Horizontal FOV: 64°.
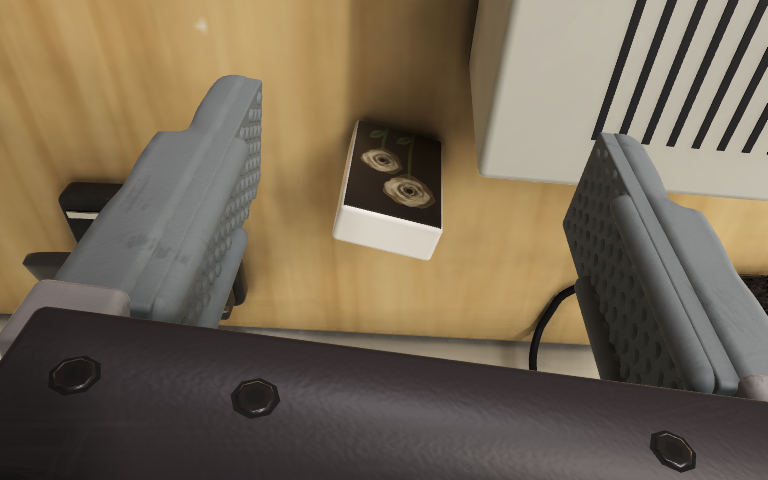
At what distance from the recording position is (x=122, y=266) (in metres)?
0.09

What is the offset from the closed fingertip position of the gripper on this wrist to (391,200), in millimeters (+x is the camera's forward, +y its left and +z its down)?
(171, 6, 0)

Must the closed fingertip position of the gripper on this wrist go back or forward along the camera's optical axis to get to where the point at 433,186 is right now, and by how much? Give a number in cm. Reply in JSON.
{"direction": "forward", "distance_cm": 19.0}

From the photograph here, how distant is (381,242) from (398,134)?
8.0 centimetres

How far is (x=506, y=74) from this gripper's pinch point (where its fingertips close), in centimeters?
9.6

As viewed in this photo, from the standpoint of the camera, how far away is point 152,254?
0.09 metres

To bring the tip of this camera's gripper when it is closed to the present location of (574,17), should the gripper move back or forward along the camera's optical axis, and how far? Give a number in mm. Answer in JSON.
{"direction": "forward", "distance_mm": 63}

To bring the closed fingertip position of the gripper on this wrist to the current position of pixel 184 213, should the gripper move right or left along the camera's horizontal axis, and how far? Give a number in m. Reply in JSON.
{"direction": "left", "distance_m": 0.042}

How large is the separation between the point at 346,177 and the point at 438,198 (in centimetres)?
5.1

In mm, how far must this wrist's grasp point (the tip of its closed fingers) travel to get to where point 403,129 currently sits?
229

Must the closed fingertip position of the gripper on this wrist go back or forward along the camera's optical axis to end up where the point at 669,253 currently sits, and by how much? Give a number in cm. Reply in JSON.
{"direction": "back", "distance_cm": 4.2}

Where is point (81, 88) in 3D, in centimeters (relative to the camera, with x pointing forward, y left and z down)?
(37.2, 18.3, -9.2)

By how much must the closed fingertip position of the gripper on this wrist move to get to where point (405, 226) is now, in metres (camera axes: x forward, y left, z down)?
(0.165, -0.002, 0.014)

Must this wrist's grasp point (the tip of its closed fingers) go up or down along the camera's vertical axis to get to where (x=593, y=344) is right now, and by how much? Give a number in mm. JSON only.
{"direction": "down", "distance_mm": 42}

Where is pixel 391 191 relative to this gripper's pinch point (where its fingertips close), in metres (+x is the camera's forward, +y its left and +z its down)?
(0.177, 0.005, -0.005)

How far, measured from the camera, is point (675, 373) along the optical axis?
98 millimetres

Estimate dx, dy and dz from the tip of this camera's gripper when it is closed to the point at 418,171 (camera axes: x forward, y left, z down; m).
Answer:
(0.197, -0.010, -0.018)

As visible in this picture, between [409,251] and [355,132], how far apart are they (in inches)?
3.28

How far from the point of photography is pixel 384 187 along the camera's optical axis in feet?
1.08

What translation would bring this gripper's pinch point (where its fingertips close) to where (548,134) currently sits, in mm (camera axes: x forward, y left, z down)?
(94, -56, -22)
